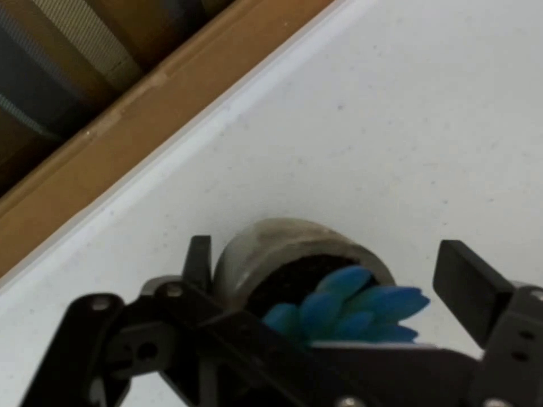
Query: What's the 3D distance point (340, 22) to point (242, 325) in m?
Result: 0.118
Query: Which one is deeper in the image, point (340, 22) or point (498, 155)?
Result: point (498, 155)
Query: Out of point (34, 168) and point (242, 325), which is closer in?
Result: point (242, 325)
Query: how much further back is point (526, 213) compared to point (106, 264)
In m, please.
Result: 0.030
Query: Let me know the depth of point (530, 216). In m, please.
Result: 0.194
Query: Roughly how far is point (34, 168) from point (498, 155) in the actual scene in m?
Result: 0.214
